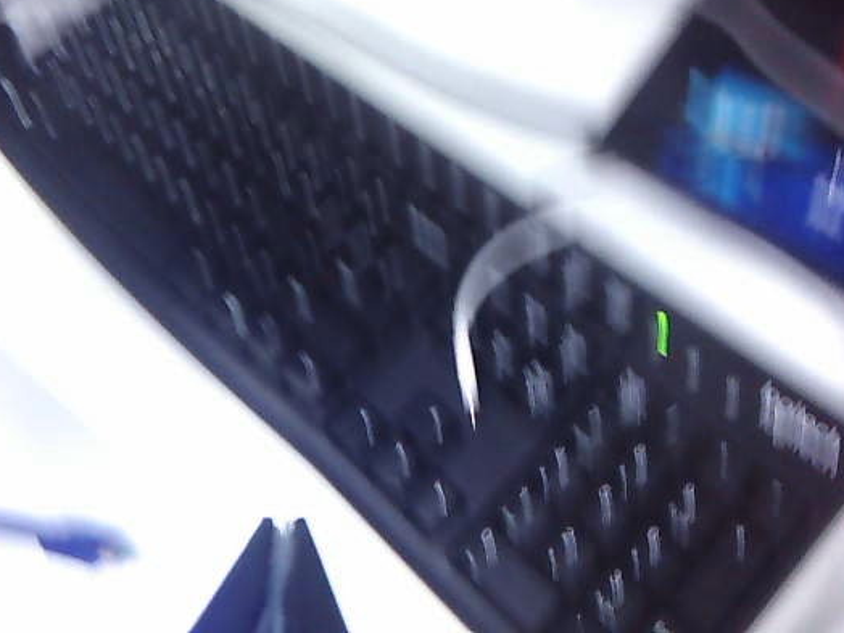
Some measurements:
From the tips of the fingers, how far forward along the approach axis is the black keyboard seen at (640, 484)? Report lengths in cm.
11.9 centimeters
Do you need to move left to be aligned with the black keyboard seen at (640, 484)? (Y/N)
N
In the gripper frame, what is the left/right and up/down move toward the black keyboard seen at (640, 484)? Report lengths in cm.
right 11.0 centimeters, down 12.8 centimeters
